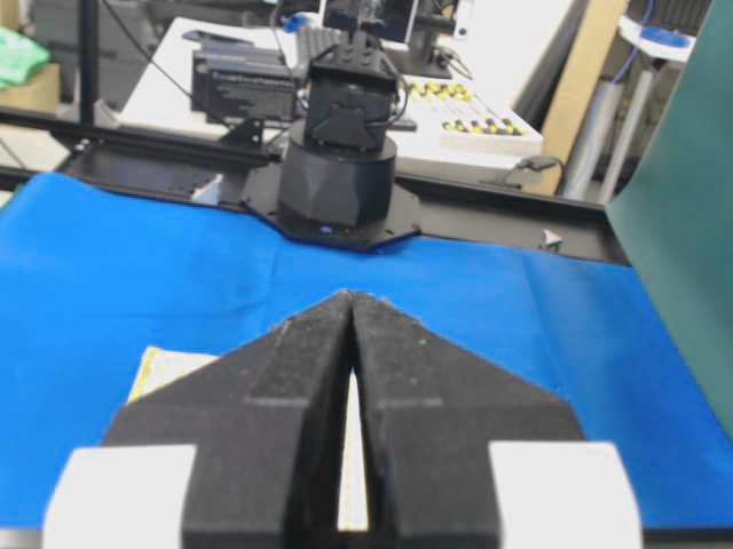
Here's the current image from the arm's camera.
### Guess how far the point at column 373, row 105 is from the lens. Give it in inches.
28.0 inches

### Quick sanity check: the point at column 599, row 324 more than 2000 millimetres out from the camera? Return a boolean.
false

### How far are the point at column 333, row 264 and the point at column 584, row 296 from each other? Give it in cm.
26.1 centimetres

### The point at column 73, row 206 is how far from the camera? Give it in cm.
78.5 centimetres

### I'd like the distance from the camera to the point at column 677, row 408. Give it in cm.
62.7 centimetres

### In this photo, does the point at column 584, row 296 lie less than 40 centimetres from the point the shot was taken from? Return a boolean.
false

